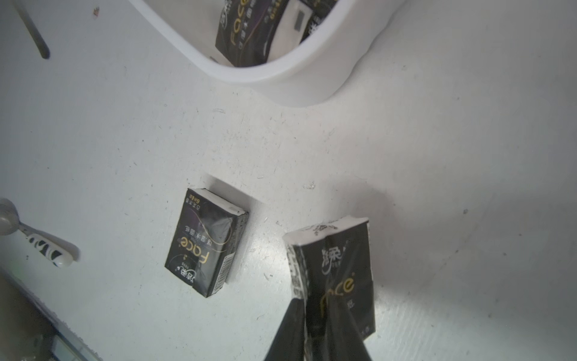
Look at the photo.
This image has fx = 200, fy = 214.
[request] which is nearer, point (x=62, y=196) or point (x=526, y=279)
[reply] point (x=526, y=279)
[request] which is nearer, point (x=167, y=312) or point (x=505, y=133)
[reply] point (x=505, y=133)
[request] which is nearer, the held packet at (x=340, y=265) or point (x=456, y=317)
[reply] held packet at (x=340, y=265)
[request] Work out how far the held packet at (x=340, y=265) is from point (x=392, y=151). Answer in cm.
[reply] 7.6
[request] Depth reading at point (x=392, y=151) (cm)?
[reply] 12.7
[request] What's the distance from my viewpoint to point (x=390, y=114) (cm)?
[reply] 12.7
